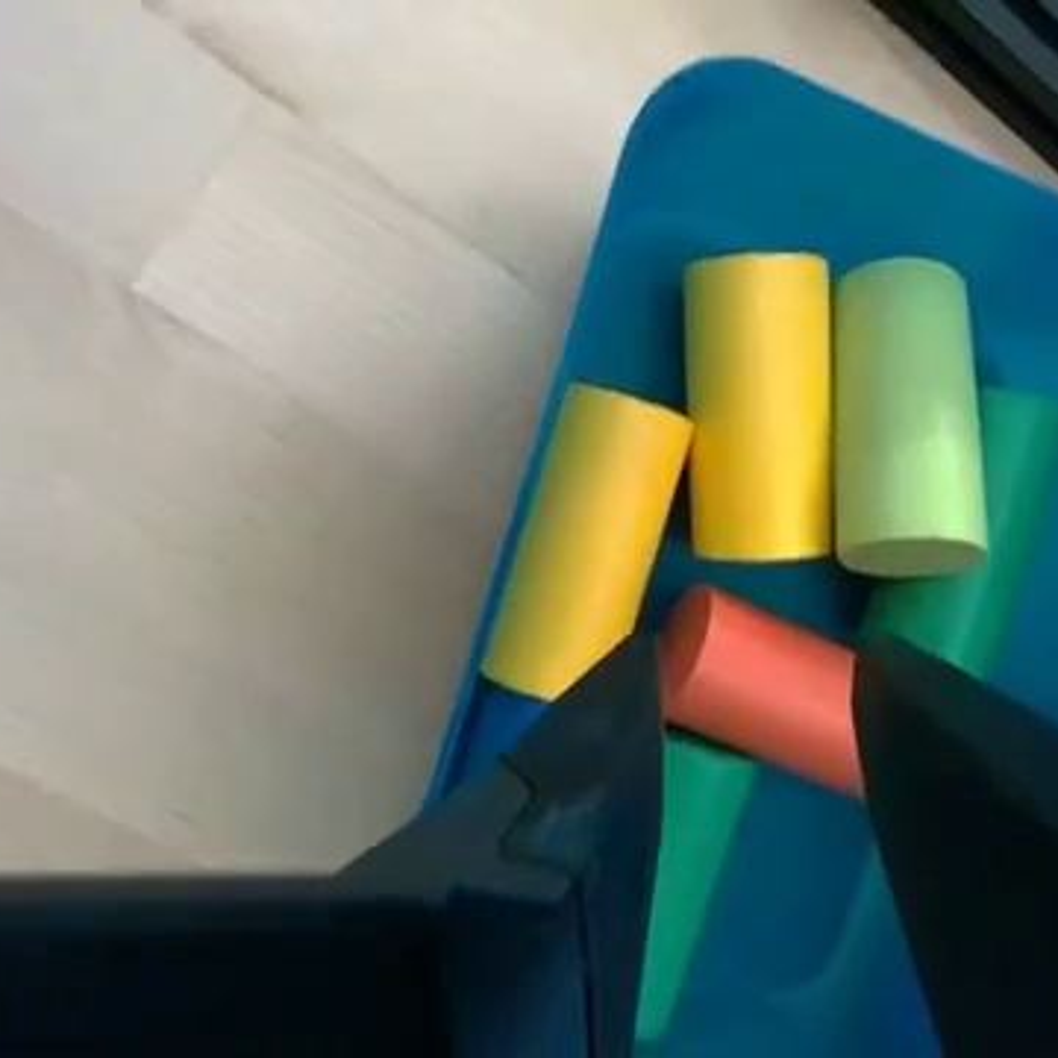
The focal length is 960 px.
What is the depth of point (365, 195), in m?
0.20
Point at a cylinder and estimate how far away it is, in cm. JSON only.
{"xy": [759, 368], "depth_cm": 19.1}
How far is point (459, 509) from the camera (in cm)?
20.7
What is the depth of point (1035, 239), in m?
0.18
